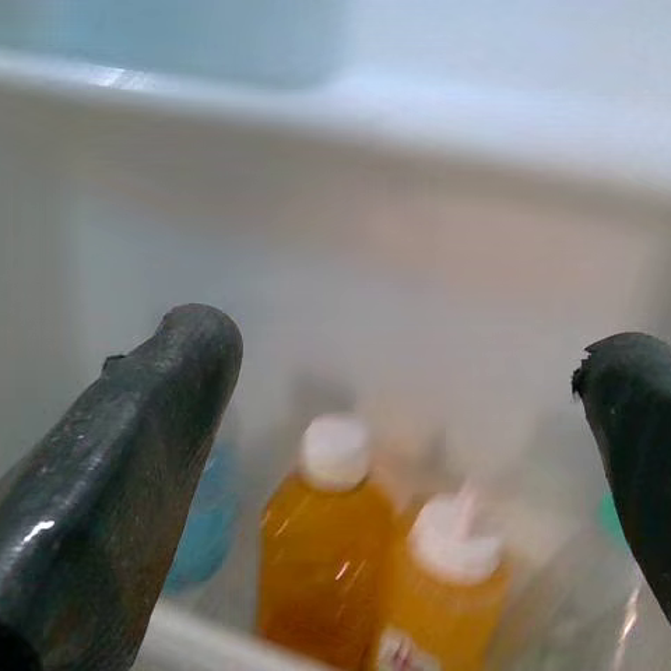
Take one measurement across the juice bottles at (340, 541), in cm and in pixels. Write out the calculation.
Actual size ≈ 5.9 cm
Edges: (260, 528), (393, 550)
Size in pixels = √((393 − 260)² + (550 − 528)²) = 135 px
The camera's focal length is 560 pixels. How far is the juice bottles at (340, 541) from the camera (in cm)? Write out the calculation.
Depth = focal length × actual size / size in pixels = 560 × 5.9 / 135 = 24.5 cm
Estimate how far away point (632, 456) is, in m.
0.083
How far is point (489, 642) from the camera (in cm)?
23.5
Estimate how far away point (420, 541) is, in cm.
23.7
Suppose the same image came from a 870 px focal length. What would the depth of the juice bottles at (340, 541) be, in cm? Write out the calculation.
Depth = focal length × actual size / size in pixels = 870 × 5.9 / 135 = 38.0 cm
